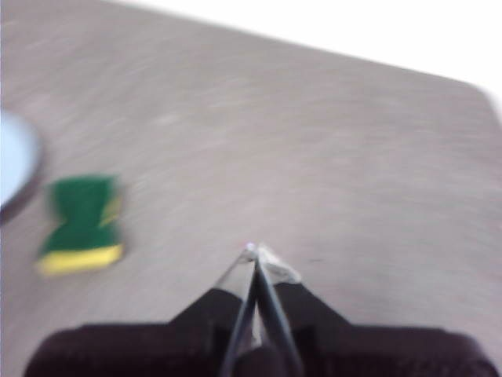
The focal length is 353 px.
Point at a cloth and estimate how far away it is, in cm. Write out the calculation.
Pixel: (83, 222)
Edges: (74, 177), (82, 271)
Size in the image = sqrt((82 - 74)^2 + (271 - 177)^2) = 94 px
Real size ≈ 10.3 cm
Depth = focal length * real size / size in the image = 353 * 10.3 / 94 = 38.7 cm
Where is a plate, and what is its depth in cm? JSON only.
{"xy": [14, 165], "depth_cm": 41.6}
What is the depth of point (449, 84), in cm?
78.1
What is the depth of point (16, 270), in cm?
35.3
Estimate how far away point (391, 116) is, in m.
0.656
